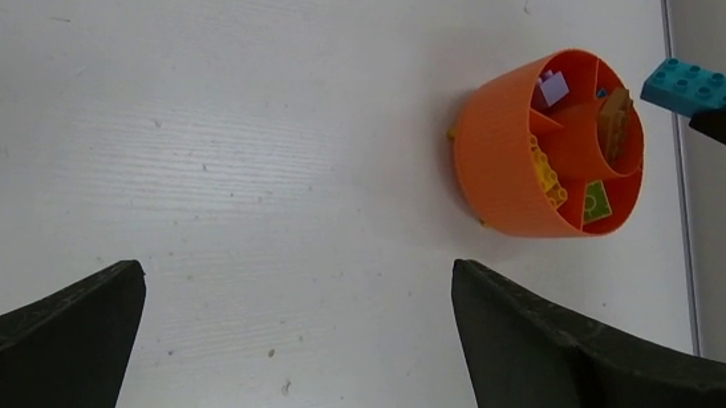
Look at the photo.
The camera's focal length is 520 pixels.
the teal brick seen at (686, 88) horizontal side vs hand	Right
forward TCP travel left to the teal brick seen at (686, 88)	9.1 inches
